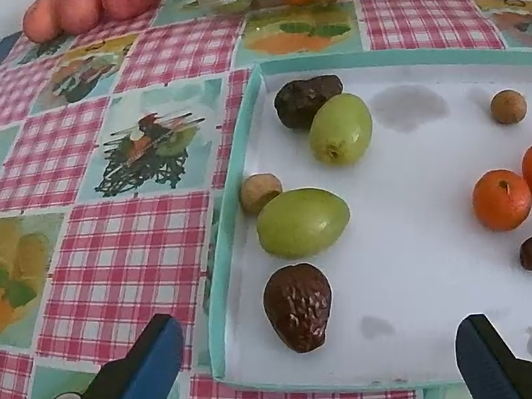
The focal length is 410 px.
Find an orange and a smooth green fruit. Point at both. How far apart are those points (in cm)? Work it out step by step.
Orange: at (502, 195), depth ~ 21.4 cm
Smooth green fruit: at (302, 223), depth ~ 21.7 cm
Offset across the image ~ 11.3 cm
Depth offset = 21.7 - 21.4 = 0.3 cm
Distance = sqrt(offset across the image**2 + depth offset**2) = sqrt(11.3**2 + 0.3**2) = 11.3 cm
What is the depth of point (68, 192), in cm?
29.7
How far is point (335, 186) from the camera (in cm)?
26.3
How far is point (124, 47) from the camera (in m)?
0.40
